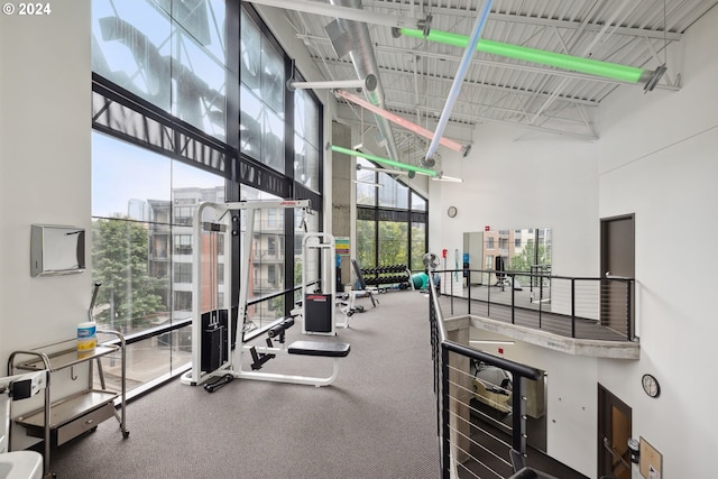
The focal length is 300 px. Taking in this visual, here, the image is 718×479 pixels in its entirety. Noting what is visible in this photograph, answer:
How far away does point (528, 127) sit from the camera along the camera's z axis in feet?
20.8

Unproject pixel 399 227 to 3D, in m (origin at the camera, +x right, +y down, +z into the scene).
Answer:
(1.71, -0.52, 12.66)

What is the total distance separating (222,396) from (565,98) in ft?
25.4

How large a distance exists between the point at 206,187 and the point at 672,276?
663 cm

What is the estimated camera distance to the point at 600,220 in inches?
237

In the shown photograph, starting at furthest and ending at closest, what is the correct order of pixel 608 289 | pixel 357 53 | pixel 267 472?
pixel 608 289, pixel 357 53, pixel 267 472

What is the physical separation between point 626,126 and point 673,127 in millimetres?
1172

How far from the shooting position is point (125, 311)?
3.22 meters

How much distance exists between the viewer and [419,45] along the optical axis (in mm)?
5996

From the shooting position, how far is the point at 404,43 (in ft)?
20.0

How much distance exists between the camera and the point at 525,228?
306 inches

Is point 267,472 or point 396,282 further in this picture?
point 396,282

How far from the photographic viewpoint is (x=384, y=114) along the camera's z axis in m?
5.72

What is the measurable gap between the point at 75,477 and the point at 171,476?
2.10 feet

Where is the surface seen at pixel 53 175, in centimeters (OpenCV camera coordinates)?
(-238, -50, 236)

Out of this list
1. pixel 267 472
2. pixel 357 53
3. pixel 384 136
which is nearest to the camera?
pixel 267 472

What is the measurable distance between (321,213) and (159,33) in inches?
248

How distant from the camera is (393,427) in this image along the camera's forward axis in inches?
105

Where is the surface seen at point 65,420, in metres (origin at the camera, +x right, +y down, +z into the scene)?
(-2.03, 1.25, 2.09)

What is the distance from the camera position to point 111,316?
307cm

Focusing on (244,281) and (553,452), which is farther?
(553,452)

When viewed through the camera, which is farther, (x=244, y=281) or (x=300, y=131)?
(x=300, y=131)

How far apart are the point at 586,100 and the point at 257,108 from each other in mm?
6542
